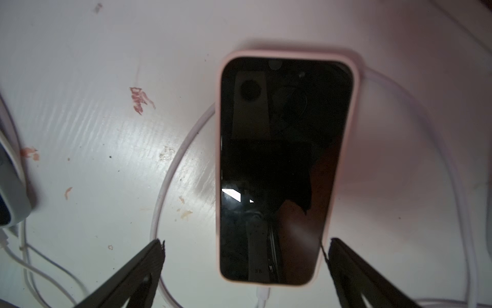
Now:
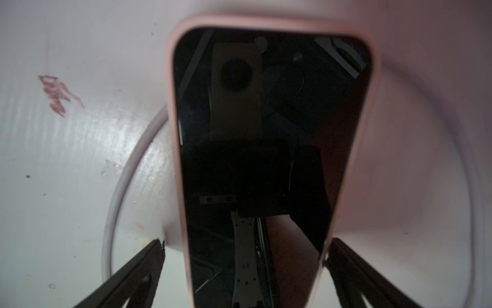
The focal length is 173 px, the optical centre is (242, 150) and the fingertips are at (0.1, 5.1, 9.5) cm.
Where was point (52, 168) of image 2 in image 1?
[127, 151]
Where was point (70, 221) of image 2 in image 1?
[133, 192]
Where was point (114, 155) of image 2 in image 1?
[171, 142]
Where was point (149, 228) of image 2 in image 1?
[188, 201]
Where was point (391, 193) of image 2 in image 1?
[383, 177]
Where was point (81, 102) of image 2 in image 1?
[153, 105]
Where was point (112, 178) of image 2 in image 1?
[167, 159]
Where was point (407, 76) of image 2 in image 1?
[388, 86]
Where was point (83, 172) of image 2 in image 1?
[147, 154]
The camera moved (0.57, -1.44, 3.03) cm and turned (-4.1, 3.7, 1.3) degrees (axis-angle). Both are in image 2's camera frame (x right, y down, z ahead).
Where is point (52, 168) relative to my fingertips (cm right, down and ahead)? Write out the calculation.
Match in image 1: (127, 151)
Lens distortion: small
Without the rotation = (127, 151) rotated by (4.1, -3.7, -1.3) degrees = (110, 141)
Disparity in x = 110 - 52 = 58 px
Pixels from centre = 110 - 242 = -132 px
Depth = (focal length * move right - pixels from centre * move ahead) / disparity = (173 * 0.57 - (-132) * 3.03) / 58 = (98.61 - (-399.96)) / 58 = 498.57 / 58 = 8.6 cm
Right of the camera = (x - centre x) * depth / focal length = (52 - 242) * 8.6 / 173 = -9.4 cm
Down from the camera = (y - centre y) * depth / focal length = (168 - 150) * 8.6 / 173 = 0.9 cm
Offset = (right, down, depth) - fingertips = (-9.4, 0.9, 8.6) - (0.1, 5.1, 9.5) = (-9.5, -4.2, -0.9) cm
Between the fingers? no
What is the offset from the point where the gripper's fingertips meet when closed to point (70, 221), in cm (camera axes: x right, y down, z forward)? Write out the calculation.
Match in image 1: (133, 192)
Lens distortion: small
Without the rotation = (133, 192) rotated by (4.1, -3.7, -1.3) degrees = (119, 183)
Disparity in x = 119 - 70 = 49 px
Pixels from centre = 119 - 242 = -123 px
Depth = (focal length * move right - pixels from centre * move ahead) / disparity = (173 * 0.57 - (-123) * 3.03) / 49 = (98.61 - (-372.69)) / 49 = 471.3 / 49 = 9.6 cm
Right of the camera ≈ -9.6 cm
Down from the camera ≈ 3.7 cm
Offset = (right, down, depth) - fingertips = (-9.6, 3.7, 9.6) - (0.1, 5.1, 9.5) = (-9.7, -1.4, 0.1) cm
Between the fingers? no
